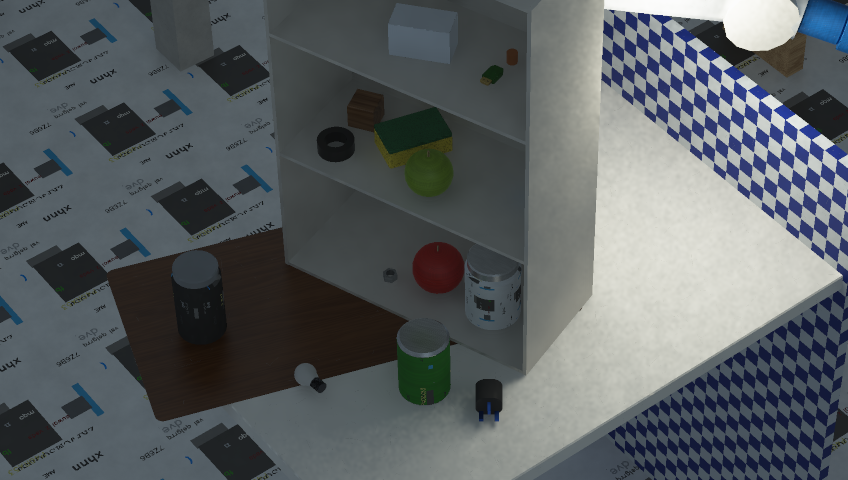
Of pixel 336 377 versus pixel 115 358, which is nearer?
pixel 336 377

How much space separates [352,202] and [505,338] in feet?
1.190

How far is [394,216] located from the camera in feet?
12.498

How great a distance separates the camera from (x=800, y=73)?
5277mm

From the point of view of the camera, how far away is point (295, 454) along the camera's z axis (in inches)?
137.63

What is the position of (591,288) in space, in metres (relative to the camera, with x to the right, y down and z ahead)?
(0.245, 0.071, 3.682)

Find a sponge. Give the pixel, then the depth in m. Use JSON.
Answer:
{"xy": [412, 136], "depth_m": 3.554}

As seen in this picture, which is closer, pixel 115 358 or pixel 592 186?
pixel 592 186

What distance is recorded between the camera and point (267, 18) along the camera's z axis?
3.408 m

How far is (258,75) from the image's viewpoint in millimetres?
5305

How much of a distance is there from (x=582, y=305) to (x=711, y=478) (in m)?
0.776

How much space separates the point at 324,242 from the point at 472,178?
0.330 m

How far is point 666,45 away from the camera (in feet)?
12.543

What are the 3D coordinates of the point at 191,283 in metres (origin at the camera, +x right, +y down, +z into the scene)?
(-0.327, 0.061, 3.546)

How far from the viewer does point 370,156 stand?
357.8cm

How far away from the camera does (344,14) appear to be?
3451 mm

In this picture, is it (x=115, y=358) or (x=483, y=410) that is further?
(x=115, y=358)

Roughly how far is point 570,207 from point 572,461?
3.821 feet
